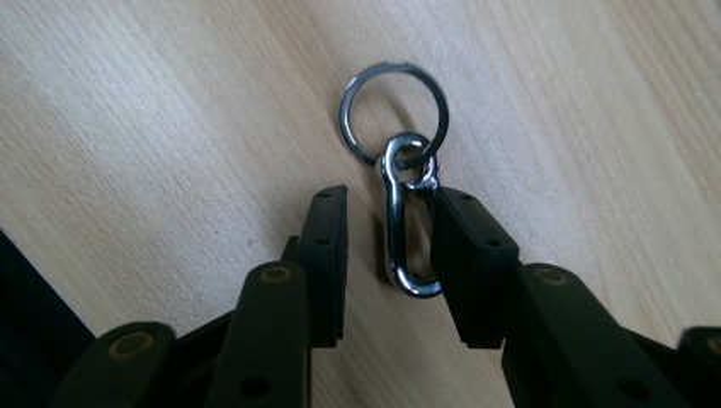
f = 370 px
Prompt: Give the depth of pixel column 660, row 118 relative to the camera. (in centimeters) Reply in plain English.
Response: Looks like 11.9 cm.

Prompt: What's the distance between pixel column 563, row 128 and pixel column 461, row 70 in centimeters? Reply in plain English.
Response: My estimate is 3.8 cm.

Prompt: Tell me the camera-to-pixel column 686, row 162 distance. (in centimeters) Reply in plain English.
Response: About 12.2 cm from the camera.

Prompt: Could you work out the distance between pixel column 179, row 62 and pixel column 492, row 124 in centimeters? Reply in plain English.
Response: Straight line: 9.2 cm.

